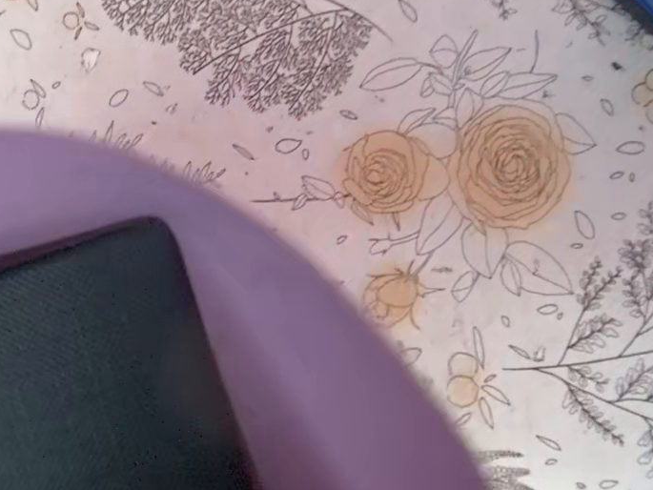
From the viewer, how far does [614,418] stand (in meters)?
0.264

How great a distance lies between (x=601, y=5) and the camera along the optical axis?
0.267 m

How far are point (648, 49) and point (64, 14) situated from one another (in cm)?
19.5

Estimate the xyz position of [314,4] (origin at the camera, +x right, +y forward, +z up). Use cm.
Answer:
(-0.7, 23.7, 7.6)

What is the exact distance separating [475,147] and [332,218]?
0.171 ft

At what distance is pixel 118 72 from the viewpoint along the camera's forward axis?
21.5cm

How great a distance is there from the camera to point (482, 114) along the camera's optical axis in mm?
253

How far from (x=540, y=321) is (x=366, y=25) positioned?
0.111m

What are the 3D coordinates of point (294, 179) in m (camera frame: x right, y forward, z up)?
(-0.013, 0.233, 0.021)

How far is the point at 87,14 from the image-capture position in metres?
0.213

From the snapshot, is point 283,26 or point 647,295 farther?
point 647,295

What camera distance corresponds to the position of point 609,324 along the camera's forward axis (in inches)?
10.41

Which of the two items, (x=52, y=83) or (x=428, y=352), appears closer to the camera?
(x=52, y=83)

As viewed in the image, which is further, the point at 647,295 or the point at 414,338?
the point at 647,295

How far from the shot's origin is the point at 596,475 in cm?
26.2

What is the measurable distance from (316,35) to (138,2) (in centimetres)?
6.1

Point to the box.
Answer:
[23, 458]

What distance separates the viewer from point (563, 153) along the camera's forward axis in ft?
0.857
